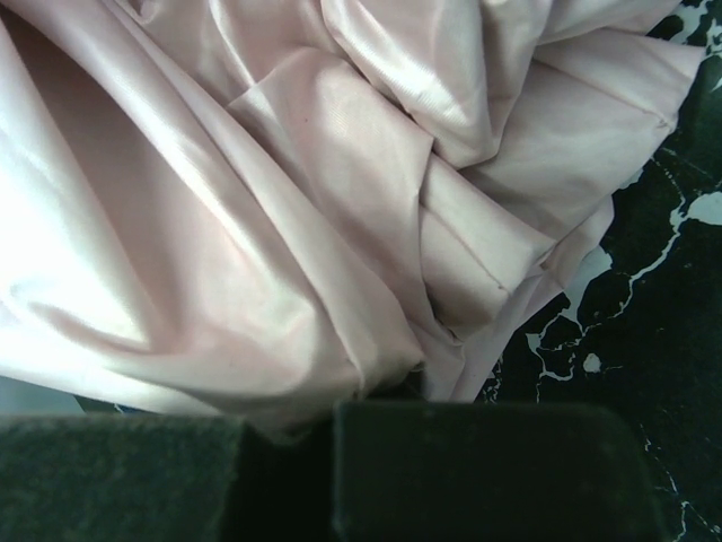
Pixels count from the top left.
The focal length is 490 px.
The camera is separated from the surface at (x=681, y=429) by 3.9 inches.
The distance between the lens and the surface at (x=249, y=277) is 3.1 inches.
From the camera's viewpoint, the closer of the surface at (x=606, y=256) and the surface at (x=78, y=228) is the surface at (x=78, y=228).
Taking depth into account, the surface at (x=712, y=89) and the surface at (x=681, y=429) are 2.6 inches apart.
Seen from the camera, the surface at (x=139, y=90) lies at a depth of 3.1 inches.
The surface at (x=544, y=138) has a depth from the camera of 3.5 inches.
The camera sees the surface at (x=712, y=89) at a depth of 3.3 inches.
